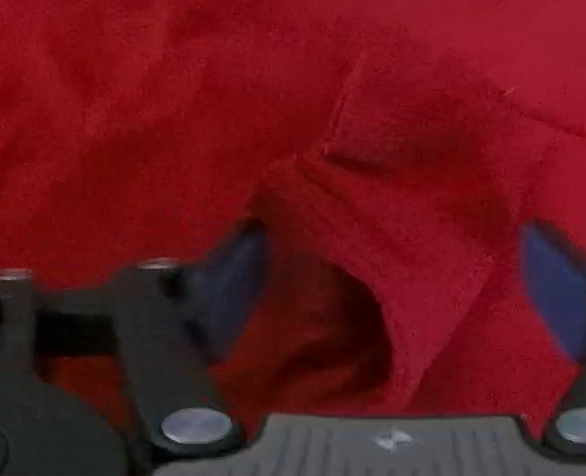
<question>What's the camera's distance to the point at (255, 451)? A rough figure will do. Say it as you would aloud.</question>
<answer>Six centimetres.</answer>
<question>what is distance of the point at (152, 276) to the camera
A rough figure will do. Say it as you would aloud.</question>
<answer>Ten centimetres.</answer>
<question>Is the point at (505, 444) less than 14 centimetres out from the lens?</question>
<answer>Yes.</answer>
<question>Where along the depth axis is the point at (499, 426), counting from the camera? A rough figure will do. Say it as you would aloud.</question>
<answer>Six centimetres.</answer>
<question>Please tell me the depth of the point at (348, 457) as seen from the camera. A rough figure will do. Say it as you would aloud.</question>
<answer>Six centimetres.</answer>
